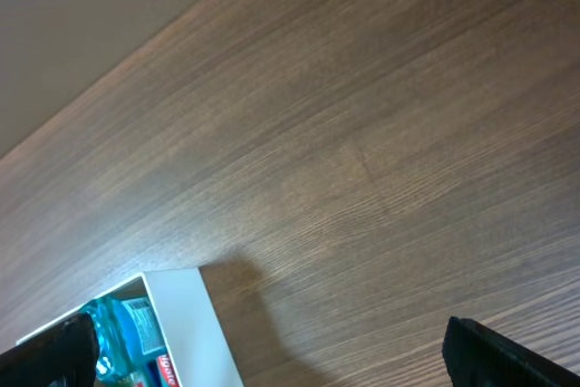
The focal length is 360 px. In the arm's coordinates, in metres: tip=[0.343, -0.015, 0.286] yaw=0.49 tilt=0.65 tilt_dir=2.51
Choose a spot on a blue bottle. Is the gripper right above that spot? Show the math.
Blue bottle: pixel (131, 339)
Going straight down, the gripper lands at: (370, 274)
Error right in the picture ≈ -0.213 m
Error up in the picture ≈ -0.062 m
Picture right, in the arm's axes = (cos(yaw), sin(yaw)) = (cos(0.49), sin(0.49)) = (0.882, 0.471)
Picture up, in the arm's axes = (-sin(yaw), cos(yaw)) = (-0.471, 0.882)
Move = error right · picture right + error up · picture up = -0.213 · (0.882, 0.471) + (-0.062) · (-0.471, 0.882) = (-0.159, -0.155) m
Target = tip + move = (0.343, -0.015) + (-0.159, -0.155) = (0.184, -0.170) m
Distance to move = √((-0.159)² + (-0.155)²) = 0.222 m
Lined up (within 0.02 m)? 0.222 ≥ 0.02, so no
